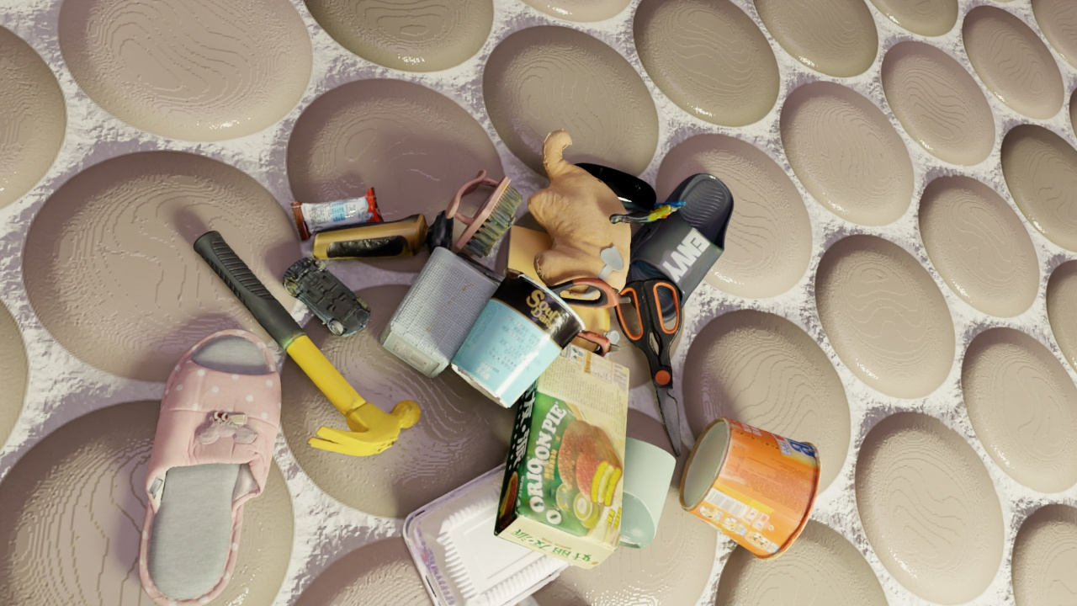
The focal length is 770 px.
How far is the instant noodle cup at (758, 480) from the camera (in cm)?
91.2
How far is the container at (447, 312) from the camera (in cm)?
86.9
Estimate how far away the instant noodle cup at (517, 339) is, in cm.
82.1
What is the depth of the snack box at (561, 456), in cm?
83.6
